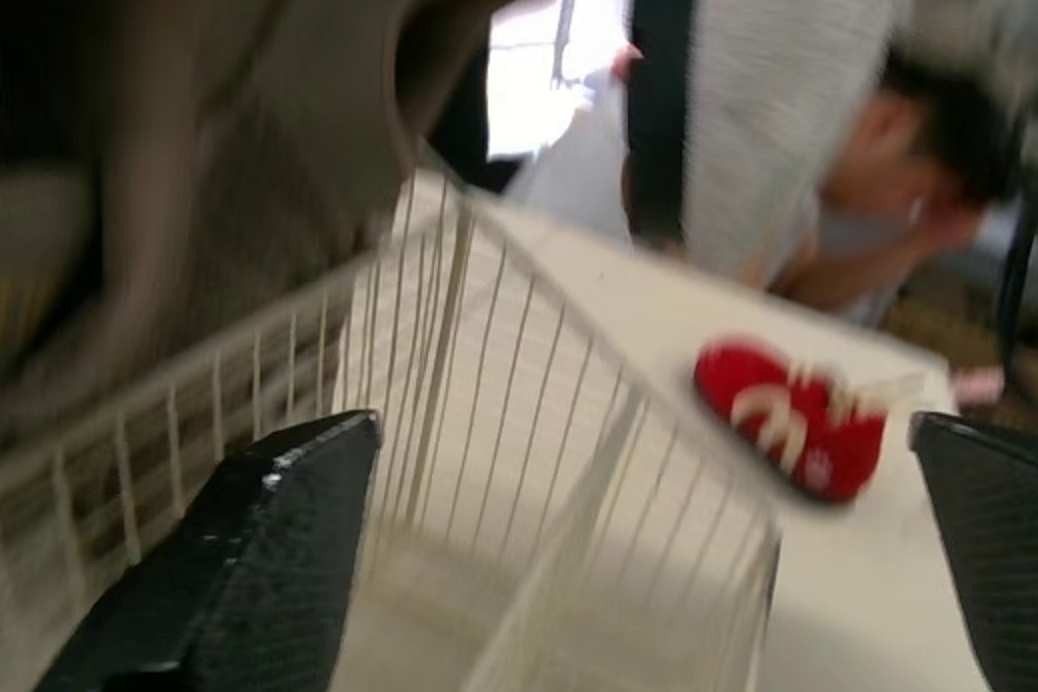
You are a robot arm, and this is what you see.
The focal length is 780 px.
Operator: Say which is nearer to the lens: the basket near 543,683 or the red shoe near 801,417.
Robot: Of the basket near 543,683 and the red shoe near 801,417, the lower depth value goes to the basket.
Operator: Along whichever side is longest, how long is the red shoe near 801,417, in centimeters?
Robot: In real life, the red shoe near 801,417 is about 14.4cm long.
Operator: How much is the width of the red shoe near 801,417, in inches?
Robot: Width-wise, the red shoe near 801,417 comes in at 2.5in.
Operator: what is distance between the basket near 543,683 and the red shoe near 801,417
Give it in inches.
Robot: distance from the basket near 543,683 to the red shoe near 801,417 is roughly 9.7in
